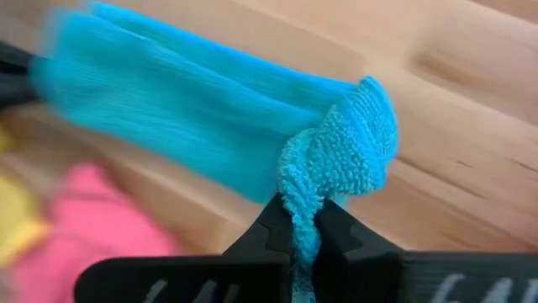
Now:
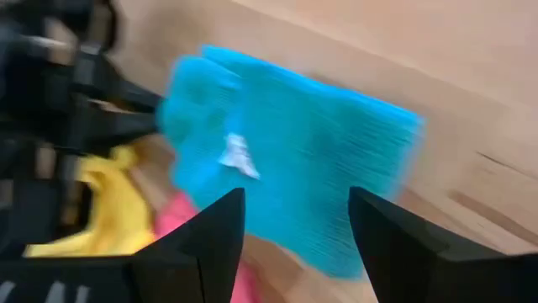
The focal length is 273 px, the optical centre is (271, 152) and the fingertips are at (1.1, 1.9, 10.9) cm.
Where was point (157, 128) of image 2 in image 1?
[38, 96]
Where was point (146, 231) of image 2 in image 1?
[36, 220]
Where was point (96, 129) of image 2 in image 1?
out of view
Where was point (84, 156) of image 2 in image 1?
out of view
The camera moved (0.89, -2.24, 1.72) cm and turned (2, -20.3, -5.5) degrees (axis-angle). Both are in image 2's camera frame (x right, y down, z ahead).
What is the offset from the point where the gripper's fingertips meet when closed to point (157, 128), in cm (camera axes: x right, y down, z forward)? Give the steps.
In image 1: (38, 96)
Lens distortion: small
Without the rotation = (38, 96) rotated by (-2, 20.3, 5.5) degrees = (176, 102)
Disparity in y = 102 - 128 = -26 px
Pixels from centre = 102 - 152 = -50 px
Depth = (focal length * move down - pixels from centre * move ahead) / disparity = (273 * (-2.24) - (-50) * 1.72) / (-26) = (-611.52 - (-86)) / (-26) = -525.52 / (-26) = 20.2 cm
Right of the camera = (x - centre x) * depth / focal length = (157 - 271) * 20.2 / 273 = -8.4 cm
Down from the camera = (y - centre y) * depth / focal length = (128 - 152) * 20.2 / 273 = -1.8 cm
From the fingertips = (right, down, depth) - fingertips = (-8.4, -1.8, 20.2) - (1.1, 1.9, 10.9) = (-9.5, -3.7, 9.3) cm
Is that point where the fingertips would close? no
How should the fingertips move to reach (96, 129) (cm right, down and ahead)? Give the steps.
In image 1: out of view, so can't triangulate
Depth ≈ 18.5 cm
Right of the camera = (x - centre x) * depth / focal length = (96 - 271) * 18.5 / 273 = -11.9 cm
Down from the camera = (y - centre y) * depth / focal length = (129 - 152) * 18.5 / 273 = -1.6 cm
From the fingertips = (right, down, depth) - fingertips = (-11.9, -1.6, 18.5) - (1.1, 1.9, 10.9) = (-13.0, -3.5, 7.6) cm
Is that point where the fingertips would close? no
